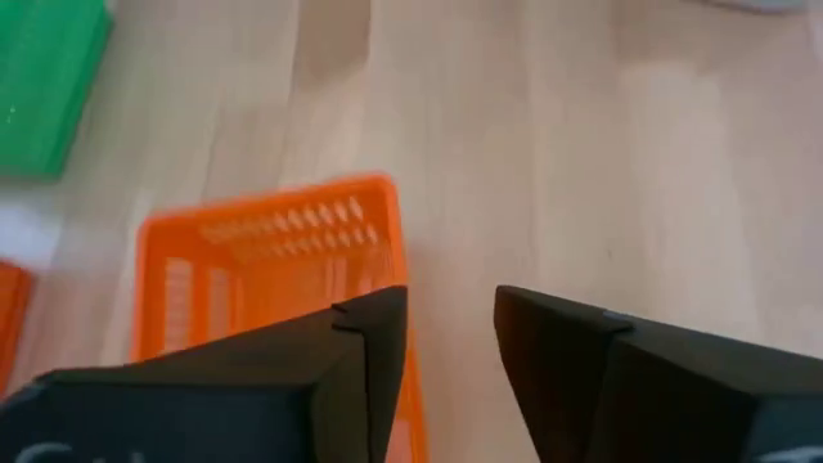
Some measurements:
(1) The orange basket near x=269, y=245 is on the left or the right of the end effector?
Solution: Left
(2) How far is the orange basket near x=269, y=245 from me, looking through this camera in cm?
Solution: 22.7 cm
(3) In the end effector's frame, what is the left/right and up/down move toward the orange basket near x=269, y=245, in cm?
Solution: 9.0 cm left / 2.8 cm down
